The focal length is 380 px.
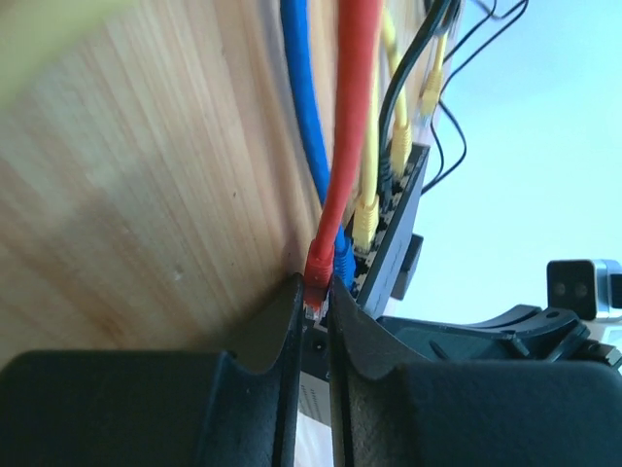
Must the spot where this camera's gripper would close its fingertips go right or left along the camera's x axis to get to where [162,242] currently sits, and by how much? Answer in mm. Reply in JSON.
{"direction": "left", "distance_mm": 28}

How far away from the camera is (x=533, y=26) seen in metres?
0.398

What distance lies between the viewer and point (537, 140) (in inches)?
19.05

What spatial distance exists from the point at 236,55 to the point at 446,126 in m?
0.502

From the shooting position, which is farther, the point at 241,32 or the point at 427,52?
the point at 427,52

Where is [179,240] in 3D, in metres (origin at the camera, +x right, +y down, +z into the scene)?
(-0.028, 0.001, 0.077)

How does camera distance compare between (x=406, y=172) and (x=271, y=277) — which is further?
(x=406, y=172)

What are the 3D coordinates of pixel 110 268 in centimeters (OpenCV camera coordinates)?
(-3.4, 0.5, 6.2)

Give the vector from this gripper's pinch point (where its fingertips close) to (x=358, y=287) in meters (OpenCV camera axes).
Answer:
(0.020, 0.004, 0.032)

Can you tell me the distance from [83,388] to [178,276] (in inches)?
1.92

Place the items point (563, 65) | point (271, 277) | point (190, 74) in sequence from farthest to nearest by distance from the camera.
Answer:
1. point (563, 65)
2. point (271, 277)
3. point (190, 74)

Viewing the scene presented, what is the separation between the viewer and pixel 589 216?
1.733 ft

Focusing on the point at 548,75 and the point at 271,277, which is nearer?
the point at 271,277

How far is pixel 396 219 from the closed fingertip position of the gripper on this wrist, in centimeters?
7.9

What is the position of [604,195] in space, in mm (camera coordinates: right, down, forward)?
(380, -55, 497)

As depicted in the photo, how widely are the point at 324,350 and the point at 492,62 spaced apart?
0.427m

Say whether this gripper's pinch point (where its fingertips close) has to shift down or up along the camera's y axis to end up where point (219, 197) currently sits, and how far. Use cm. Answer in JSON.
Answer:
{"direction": "up", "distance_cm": 2.9}

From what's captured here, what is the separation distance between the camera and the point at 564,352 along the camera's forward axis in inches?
8.47

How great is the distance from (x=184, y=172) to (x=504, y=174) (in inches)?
21.93

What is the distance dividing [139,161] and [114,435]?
0.143ft

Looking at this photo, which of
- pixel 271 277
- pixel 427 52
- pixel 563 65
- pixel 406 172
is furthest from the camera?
pixel 563 65

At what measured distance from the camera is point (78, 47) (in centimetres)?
4.7

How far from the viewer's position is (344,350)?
7.9 centimetres

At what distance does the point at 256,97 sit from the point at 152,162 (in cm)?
3.4

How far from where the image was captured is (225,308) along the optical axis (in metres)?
0.104

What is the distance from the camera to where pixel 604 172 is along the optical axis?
1.559 feet

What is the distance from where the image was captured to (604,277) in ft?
0.797
